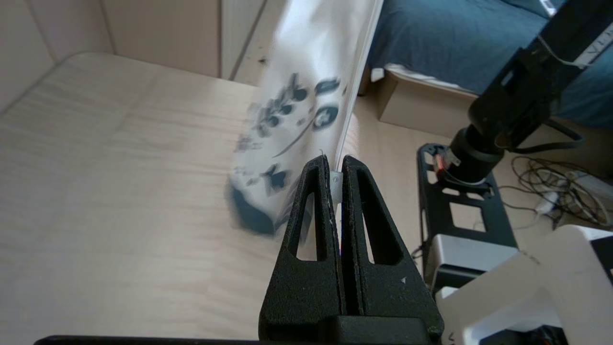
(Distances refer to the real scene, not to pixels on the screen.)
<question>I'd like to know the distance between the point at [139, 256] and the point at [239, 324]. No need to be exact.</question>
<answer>Around 9 cm.</answer>
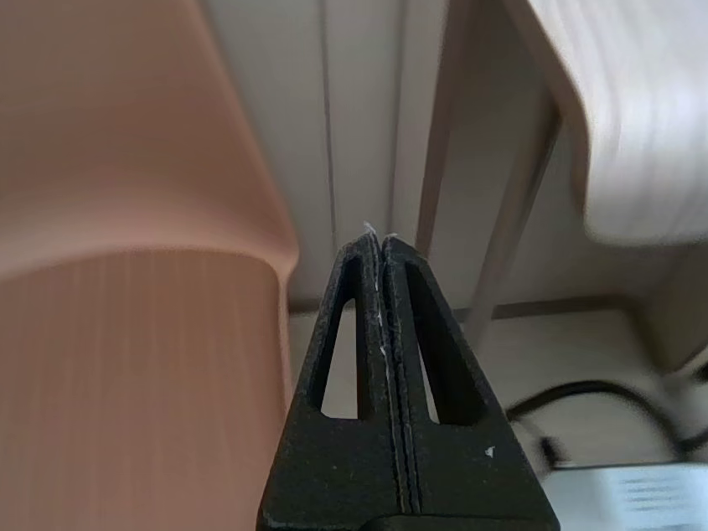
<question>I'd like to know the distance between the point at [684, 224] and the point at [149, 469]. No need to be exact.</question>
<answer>Around 44 cm.</answer>
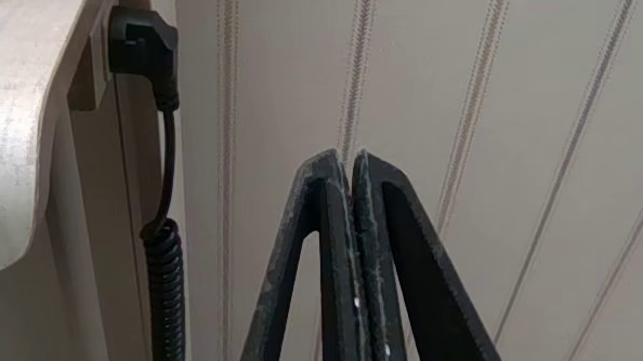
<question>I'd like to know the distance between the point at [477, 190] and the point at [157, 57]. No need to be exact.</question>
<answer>Around 42 cm.</answer>
